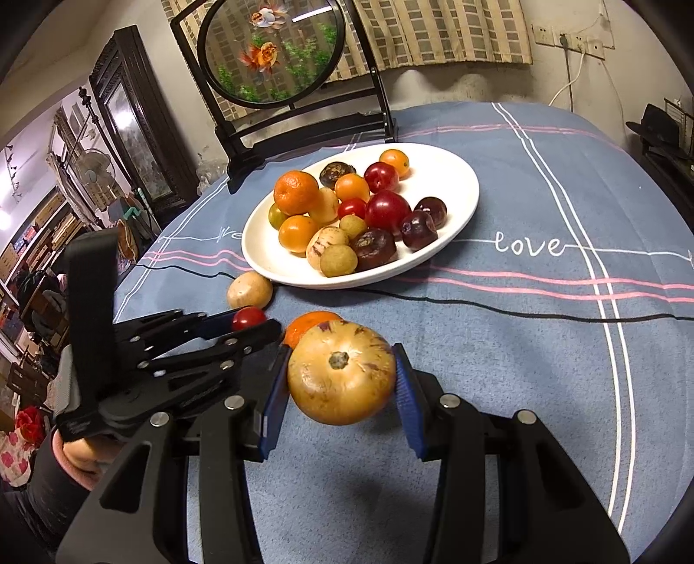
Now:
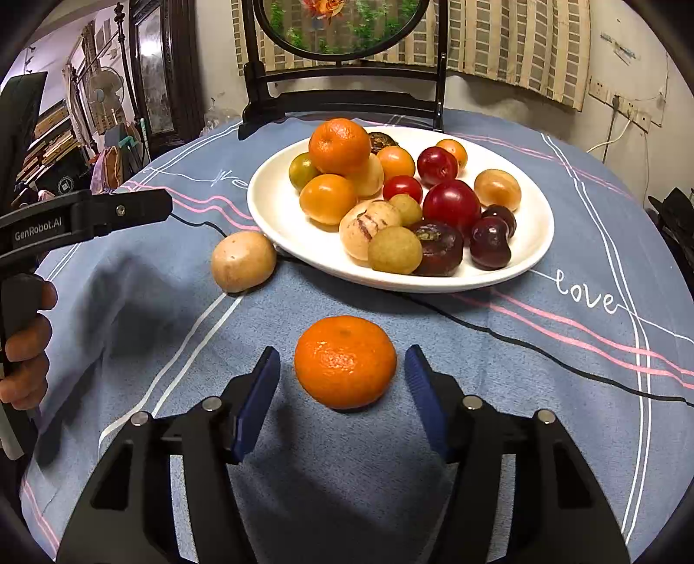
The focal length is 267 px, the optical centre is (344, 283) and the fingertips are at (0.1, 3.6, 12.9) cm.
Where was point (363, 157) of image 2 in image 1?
[314, 196]
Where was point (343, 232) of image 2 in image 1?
[308, 257]
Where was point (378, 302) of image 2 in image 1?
[343, 298]
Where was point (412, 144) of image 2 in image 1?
[364, 162]
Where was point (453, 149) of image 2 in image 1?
[394, 156]
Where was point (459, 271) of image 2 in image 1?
[399, 260]
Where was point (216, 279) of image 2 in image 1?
[234, 310]
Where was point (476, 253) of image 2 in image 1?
[408, 243]
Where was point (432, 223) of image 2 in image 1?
[370, 230]
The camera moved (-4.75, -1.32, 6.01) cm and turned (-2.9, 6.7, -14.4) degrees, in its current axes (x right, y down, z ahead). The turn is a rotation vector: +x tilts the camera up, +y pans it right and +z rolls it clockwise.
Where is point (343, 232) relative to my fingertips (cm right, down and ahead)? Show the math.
In image 1: (308, 257)
Lens distortion: small
With the camera's turn undone = (308, 257) rotated by (2.9, -6.7, 14.4) degrees = (285, 230)
Disparity in x = 285 − 343 = -58 px
Pixels from centre = 285 − 344 = -59 px
Depth = (focal length × move right − pixels from centre × move ahead) / disparity = (267 × (-4.75) − (-59) × 6.01) / (-58) = (-1268.25 − (-354.59)) / (-58) = -913.66 / (-58) = 15.8 cm
Right of the camera = (x − centre x) × depth / focal length = (343 − 344) × 15.8 / 267 = -0.1 cm
Down from the camera = (y − centre y) × depth / focal length = (232 − 283) × 15.8 / 267 = -3.0 cm
From the fingertips = (right, down, depth) − fingertips = (-0.1, -3.0, 15.8) − (0.1, 3.6, 12.9) = (-0.2, -6.6, 2.9) cm
Between the fingers? no
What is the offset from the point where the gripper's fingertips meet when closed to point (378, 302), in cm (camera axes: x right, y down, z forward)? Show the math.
In image 1: (343, 298)
Lens distortion: small
With the camera's turn undone = (343, 298) rotated by (2.9, -6.7, 14.4) degrees = (310, 280)
Disparity in x = 310 − 378 = -68 px
Pixels from centre = 310 − 344 = -34 px
Depth = (focal length × move right − pixels from centre × move ahead) / disparity = (267 × (-4.75) − (-34) × 6.01) / (-68) = (-1268.25 − (-204.34)) / (-68) = -1063.91 / (-68) = 15.6 cm
Right of the camera = (x − centre x) × depth / focal length = (378 − 344) × 15.6 / 267 = 2.0 cm
Down from the camera = (y − centre y) × depth / focal length = (302 − 283) × 15.6 / 267 = 1.1 cm
From the fingertips = (right, down, depth) − fingertips = (2.0, 1.1, 15.6) − (0.1, 3.6, 12.9) = (1.9, -2.5, 2.7) cm
Between the fingers? no
